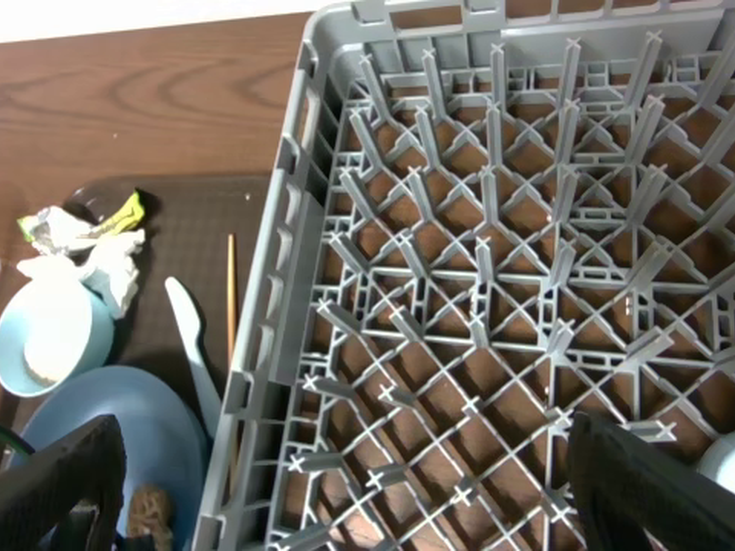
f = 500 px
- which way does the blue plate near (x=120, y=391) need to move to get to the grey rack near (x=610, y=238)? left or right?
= right
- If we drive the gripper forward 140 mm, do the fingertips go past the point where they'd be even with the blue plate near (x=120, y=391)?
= Nope.
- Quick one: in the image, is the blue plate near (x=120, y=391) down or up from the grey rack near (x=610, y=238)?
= down
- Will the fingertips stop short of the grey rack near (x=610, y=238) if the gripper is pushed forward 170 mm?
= Yep.
